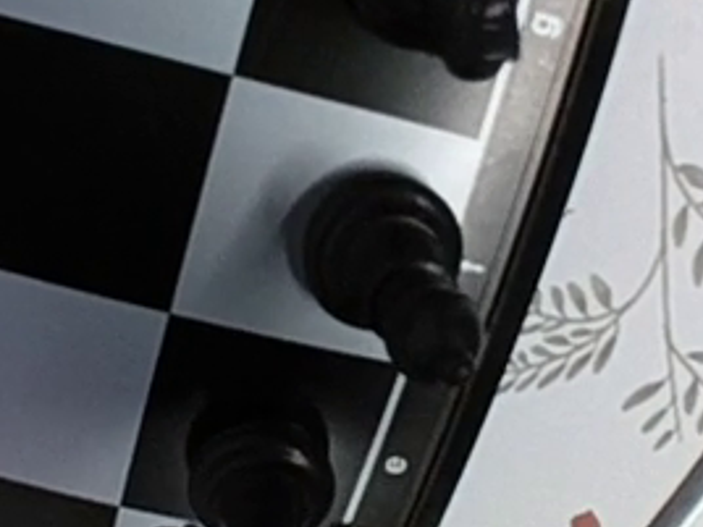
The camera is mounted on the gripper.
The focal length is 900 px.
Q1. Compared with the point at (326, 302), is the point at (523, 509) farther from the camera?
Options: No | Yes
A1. Yes

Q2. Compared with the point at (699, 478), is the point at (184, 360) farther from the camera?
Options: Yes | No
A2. No

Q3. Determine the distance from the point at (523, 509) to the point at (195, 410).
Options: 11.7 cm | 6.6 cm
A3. 6.6 cm

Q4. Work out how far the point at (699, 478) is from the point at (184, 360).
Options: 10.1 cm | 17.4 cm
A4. 10.1 cm

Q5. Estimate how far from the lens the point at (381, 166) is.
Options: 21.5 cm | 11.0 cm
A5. 11.0 cm

